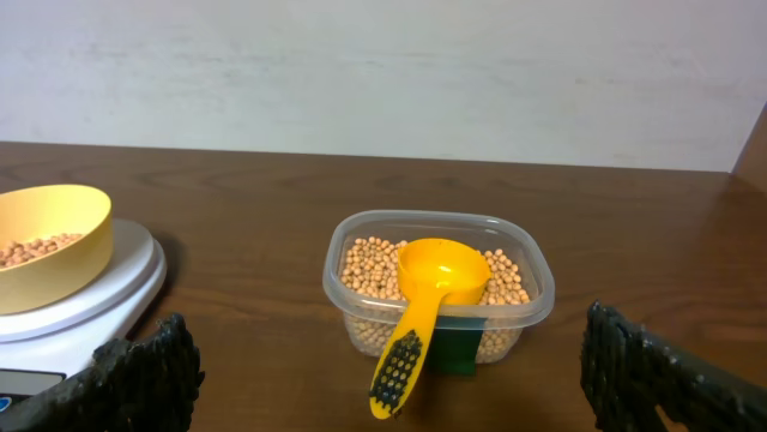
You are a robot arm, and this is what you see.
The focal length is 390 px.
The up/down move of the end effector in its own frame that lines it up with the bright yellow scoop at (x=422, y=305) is 8 cm down.
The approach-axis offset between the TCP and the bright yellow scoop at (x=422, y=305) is 12 cm.
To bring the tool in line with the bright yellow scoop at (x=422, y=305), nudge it right.
